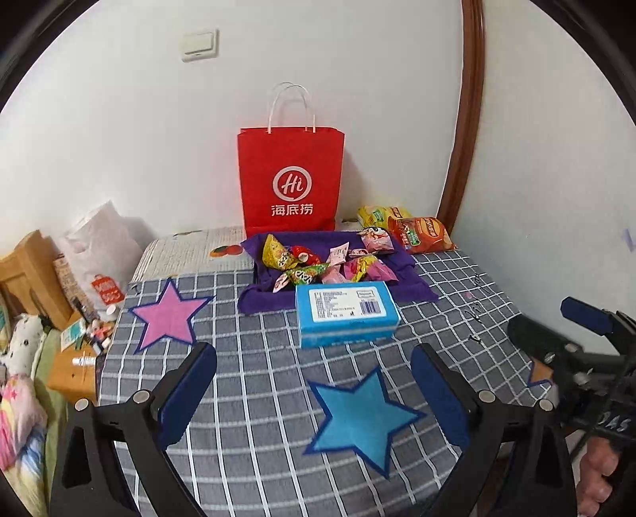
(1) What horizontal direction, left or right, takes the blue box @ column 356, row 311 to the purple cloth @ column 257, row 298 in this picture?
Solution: left
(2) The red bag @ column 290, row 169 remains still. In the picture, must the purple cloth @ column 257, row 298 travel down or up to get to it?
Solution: up
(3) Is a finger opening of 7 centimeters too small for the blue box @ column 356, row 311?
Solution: yes
